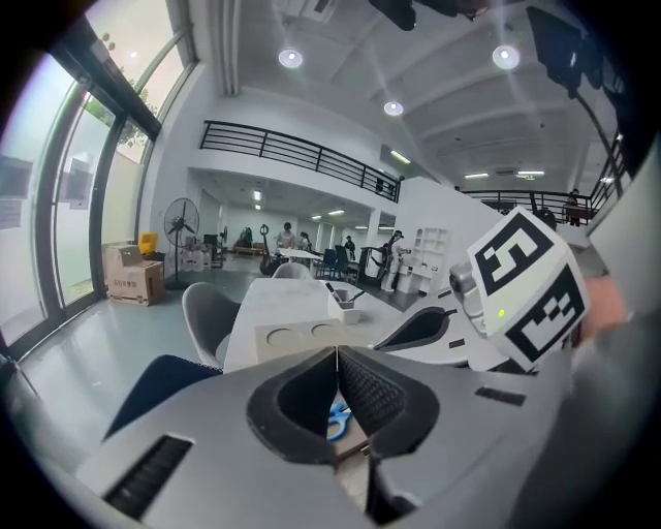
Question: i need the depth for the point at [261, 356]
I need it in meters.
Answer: Roughly 0.251 m

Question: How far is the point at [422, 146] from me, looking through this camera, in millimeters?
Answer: Roughly 4678 mm

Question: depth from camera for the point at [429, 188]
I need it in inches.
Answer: Roughly 143.4 in

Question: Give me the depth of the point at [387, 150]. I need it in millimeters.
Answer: Roughly 5056 mm

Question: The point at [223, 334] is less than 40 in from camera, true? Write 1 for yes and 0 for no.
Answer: 1

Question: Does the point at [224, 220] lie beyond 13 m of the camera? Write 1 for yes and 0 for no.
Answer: 0

